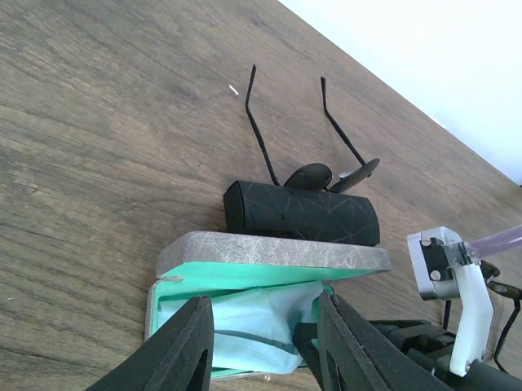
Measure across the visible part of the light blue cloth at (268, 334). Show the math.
Actual span ≈ 5.7 cm
Opposite edges: (267, 289), (269, 372)
Span in pixels = √((269 - 267)² + (372 - 289)²) = 83 px
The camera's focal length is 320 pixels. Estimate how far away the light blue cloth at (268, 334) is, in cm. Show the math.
Depth = focal length · actual span / span in pixels = 320 · 5.7 / 83 = 22.0 cm
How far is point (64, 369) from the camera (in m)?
0.180
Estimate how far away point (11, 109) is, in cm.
22.2
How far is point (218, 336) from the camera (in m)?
0.217
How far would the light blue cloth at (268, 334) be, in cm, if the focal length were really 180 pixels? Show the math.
Depth = focal length · actual span / span in pixels = 180 · 5.7 / 83 = 12.4 cm
